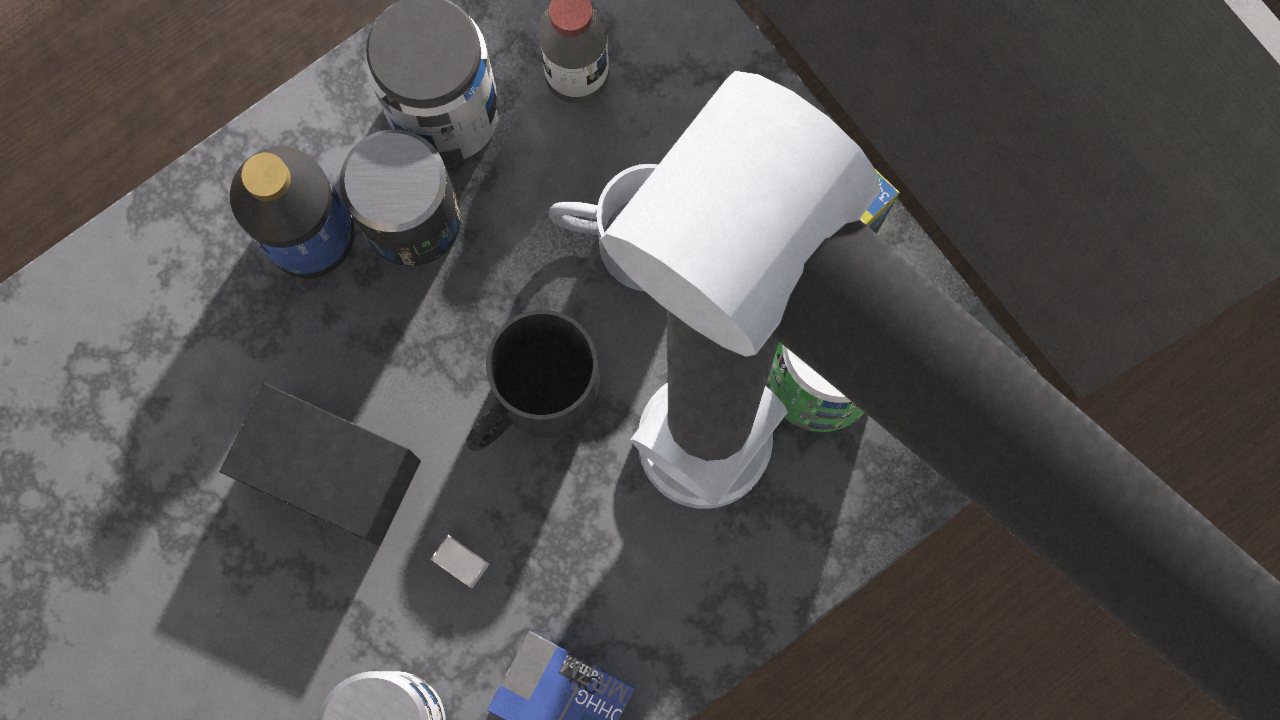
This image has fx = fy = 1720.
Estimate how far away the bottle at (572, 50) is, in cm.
122.5
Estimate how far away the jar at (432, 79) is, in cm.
119.5
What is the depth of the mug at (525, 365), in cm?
125.9
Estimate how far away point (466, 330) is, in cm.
128.4
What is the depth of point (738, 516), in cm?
126.0
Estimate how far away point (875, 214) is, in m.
1.112
